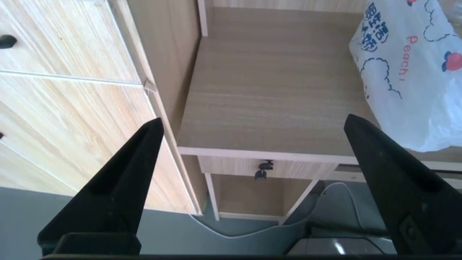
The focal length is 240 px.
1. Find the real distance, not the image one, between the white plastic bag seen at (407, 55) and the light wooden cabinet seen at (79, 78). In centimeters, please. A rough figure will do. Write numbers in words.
fifty-two centimetres
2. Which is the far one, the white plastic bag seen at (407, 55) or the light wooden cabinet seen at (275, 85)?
the light wooden cabinet
